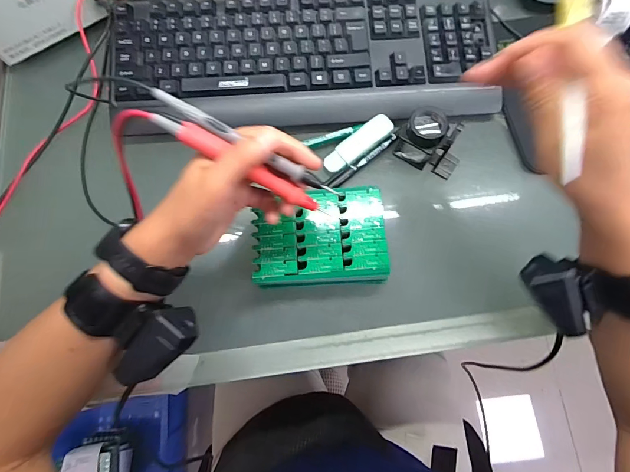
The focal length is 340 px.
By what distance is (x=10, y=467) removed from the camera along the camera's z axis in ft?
0.80

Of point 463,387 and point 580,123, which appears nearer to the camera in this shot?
point 580,123

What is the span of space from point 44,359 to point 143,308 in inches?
2.78

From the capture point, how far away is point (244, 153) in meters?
0.23

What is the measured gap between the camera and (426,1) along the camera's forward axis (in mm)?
398

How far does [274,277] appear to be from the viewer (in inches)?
12.63

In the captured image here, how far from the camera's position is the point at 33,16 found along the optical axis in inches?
15.14

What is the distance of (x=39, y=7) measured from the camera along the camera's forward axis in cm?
38.2

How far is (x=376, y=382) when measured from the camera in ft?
2.00

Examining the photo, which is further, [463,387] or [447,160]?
[463,387]

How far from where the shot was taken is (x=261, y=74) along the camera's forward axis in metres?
0.38

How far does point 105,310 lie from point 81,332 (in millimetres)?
26

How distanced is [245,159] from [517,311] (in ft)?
1.01

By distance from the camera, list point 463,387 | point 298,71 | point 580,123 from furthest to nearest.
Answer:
point 463,387, point 298,71, point 580,123

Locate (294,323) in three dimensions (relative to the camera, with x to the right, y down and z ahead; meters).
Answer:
(-0.021, 0.088, 0.347)

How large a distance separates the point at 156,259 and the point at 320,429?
30.5 cm

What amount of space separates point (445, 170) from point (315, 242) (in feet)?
0.56

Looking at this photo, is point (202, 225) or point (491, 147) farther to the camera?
point (491, 147)

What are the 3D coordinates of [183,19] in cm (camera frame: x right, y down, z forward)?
(-15.0, -24.6, 39.0)

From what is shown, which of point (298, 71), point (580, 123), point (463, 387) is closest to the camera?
point (580, 123)

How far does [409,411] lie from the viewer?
0.59 metres

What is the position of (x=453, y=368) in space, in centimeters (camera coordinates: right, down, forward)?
(25.3, 24.1, 62.5)

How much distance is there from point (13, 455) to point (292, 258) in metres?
0.25
